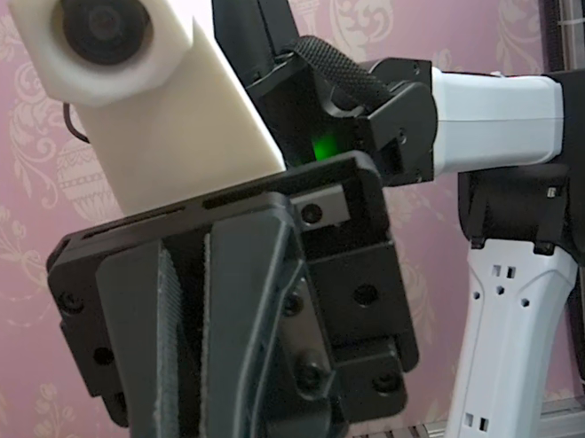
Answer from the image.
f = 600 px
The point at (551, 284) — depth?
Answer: About 46.8 centimetres
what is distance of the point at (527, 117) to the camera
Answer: About 43.4 centimetres
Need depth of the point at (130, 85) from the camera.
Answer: About 13.0 centimetres
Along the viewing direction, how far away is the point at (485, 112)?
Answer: About 39.7 centimetres
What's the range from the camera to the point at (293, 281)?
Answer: About 14.7 centimetres
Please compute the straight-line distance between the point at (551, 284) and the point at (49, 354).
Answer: About 56.8 centimetres
